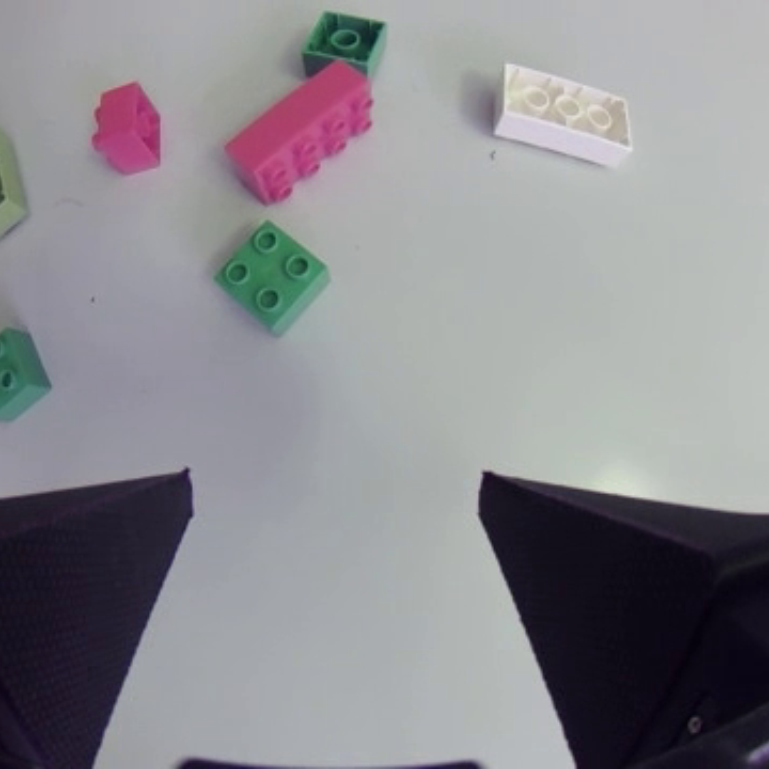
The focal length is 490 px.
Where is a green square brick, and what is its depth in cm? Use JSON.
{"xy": [272, 278], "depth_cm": 17.7}
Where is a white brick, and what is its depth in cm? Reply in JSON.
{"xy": [562, 112], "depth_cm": 18.3}
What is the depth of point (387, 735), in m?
0.171
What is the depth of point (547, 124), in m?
0.180
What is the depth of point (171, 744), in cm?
17.2
